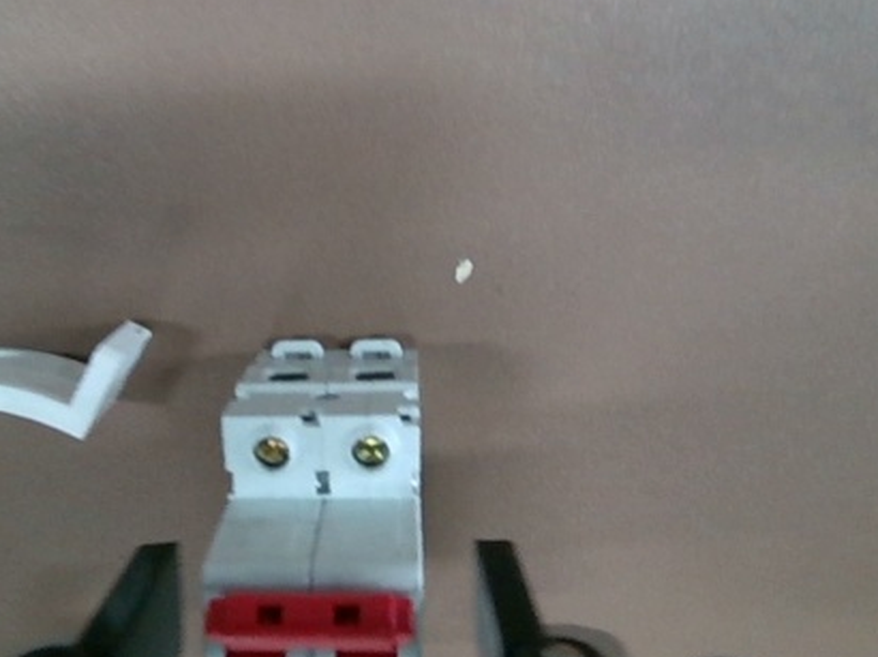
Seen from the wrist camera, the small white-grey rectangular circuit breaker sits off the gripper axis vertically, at 1.4 centimetres up.
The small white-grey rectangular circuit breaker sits 13.7 centimetres from the camera.
